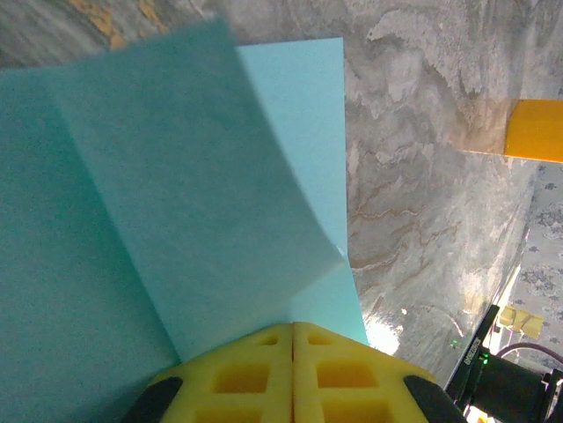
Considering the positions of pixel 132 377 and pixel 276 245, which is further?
pixel 276 245

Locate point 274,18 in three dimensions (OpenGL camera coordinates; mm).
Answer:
(-2, 38, -67)

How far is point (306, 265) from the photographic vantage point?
9.5 centimetres

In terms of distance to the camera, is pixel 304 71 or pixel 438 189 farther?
pixel 438 189

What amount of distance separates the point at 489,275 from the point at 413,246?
10.38 inches

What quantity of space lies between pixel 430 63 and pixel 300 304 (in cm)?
9.9

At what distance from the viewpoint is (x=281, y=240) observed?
3.33 inches

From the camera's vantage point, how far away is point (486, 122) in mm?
204

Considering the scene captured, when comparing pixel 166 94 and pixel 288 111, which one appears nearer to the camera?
pixel 166 94

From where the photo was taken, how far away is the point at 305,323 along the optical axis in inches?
3.42

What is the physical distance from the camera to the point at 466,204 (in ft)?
0.71

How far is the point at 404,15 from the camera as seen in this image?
0.10 m

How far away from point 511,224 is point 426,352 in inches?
9.66

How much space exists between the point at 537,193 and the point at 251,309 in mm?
638

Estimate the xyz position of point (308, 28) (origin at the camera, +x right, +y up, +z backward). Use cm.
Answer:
(0.5, 4.0, -7.4)

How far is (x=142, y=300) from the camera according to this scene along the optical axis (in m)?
0.06

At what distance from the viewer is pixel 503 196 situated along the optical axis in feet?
1.03
